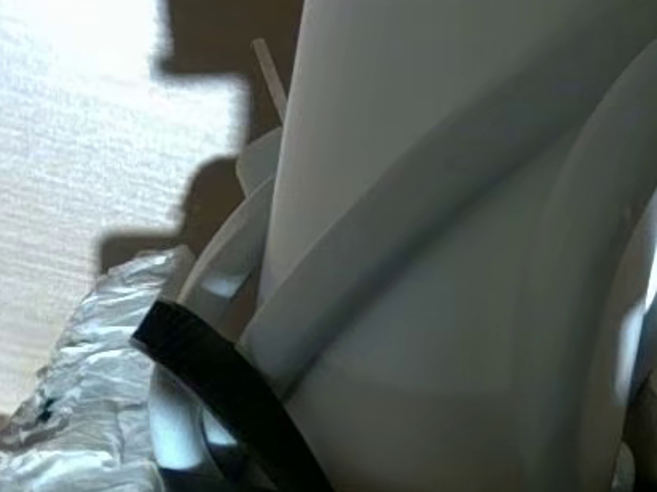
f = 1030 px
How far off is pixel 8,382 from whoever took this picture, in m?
0.228 metres
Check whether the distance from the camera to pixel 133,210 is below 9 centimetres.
no
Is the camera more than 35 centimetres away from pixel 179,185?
no
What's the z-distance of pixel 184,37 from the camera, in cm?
20.8 centimetres
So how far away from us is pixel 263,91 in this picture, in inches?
8.4 inches
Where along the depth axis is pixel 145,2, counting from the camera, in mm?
206 millimetres
